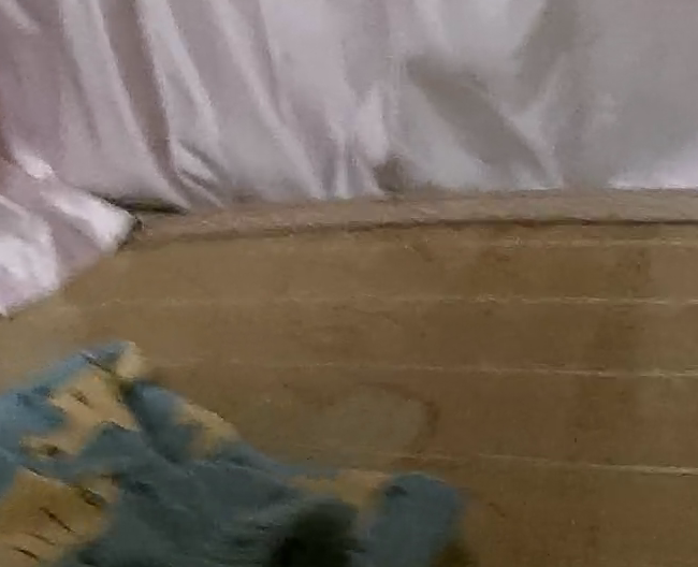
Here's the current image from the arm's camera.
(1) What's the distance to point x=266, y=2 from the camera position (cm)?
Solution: Estimated at 56.7 cm.
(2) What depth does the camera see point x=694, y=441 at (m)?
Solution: Depth: 0.259 m.
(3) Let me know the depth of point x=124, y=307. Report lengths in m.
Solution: Estimated at 0.495 m.
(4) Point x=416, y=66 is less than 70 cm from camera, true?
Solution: Yes.
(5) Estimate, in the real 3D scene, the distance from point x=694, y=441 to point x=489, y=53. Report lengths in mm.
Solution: It comes to 293 mm.
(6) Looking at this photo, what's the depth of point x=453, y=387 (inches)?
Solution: 13.0 in, roughly.
